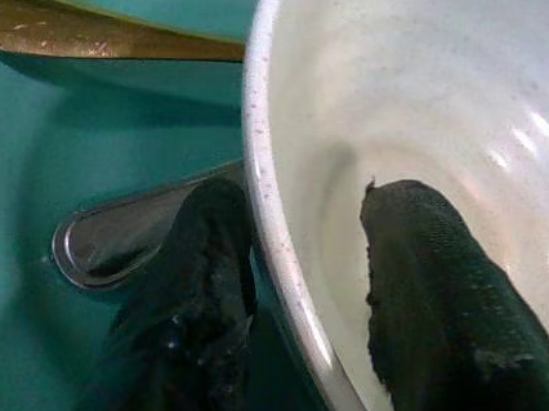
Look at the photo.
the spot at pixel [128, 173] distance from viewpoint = 0.120 meters
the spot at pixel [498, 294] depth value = 0.066 meters
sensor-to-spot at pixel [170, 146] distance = 0.127 meters
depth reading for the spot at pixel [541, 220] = 0.157 meters
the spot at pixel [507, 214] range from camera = 0.159 meters
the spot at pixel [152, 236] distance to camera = 0.114 meters
